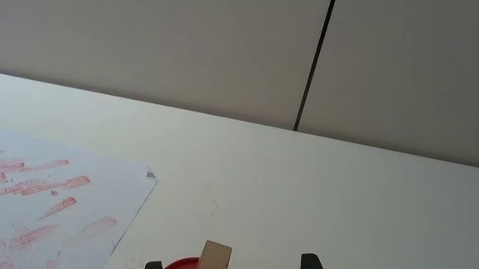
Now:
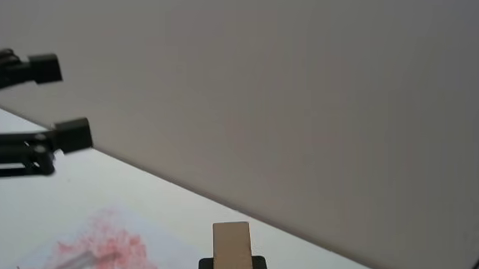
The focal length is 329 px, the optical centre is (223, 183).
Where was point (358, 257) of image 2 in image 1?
[211, 110]
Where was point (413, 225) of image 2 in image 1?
[249, 57]
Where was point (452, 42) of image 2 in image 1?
out of view
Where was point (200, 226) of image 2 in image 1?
[33, 108]
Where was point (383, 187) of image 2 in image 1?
[213, 19]
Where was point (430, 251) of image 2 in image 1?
[269, 83]
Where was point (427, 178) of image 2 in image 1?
out of view
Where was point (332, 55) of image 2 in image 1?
out of view
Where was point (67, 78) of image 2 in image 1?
out of view
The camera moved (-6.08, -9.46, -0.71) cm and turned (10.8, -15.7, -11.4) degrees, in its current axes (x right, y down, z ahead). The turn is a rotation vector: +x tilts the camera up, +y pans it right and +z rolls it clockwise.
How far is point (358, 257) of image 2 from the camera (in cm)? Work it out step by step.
Match in image 1: (211, 110)
Lens distortion: small
Without the rotation = (211, 110) rotated by (-10.8, 15.7, 11.4) degrees = (310, 180)
Shift in y = 180 − 257 = -77 px
Pixels from centre = 180 − 183 = -3 px
Depth = (focal length × move down − pixels from centre × move ahead) / shift = (329 × (-9.46) − (-3) × (-0.71)) / (-77) = (-3112.34 − 2.13) / (-77) = -3114.47 / (-77) = 40.4 cm
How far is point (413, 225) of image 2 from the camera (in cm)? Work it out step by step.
Match in image 1: (249, 57)
Lens distortion: small
Without the rotation = (249, 57) rotated by (-10.8, 15.7, 11.4) degrees = (359, 135)
Shift in y = 135 − 225 = -90 px
Pixels from centre = 135 − 183 = -48 px
Depth = (focal length × move down − pixels from centre × move ahead) / shift = (329 × (-9.46) − (-48) × (-0.71)) / (-90) = (-3112.34 − 34.08) / (-90) = -3146.42 / (-90) = 35.0 cm
